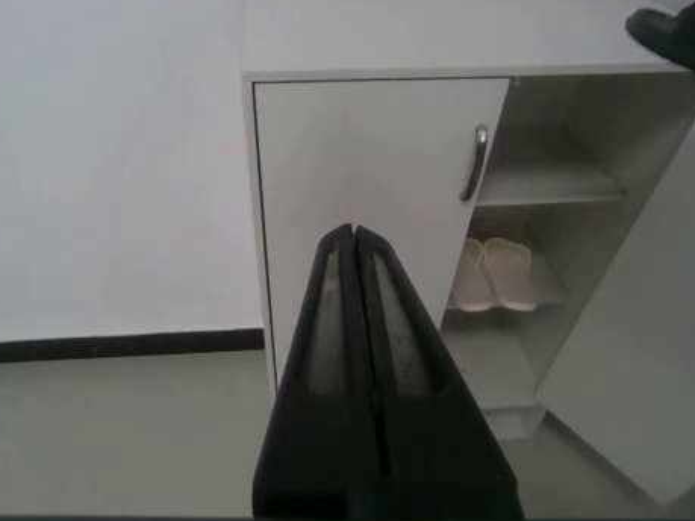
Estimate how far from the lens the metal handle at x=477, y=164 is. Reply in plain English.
It's roughly 57.3 centimetres from the lens.
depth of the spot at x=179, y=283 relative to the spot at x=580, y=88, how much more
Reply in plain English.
Looks like 19.4 centimetres.
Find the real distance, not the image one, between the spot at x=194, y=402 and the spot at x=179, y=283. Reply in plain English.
28.1 centimetres
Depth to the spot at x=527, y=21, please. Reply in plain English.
It's roughly 61.8 centimetres from the lens.
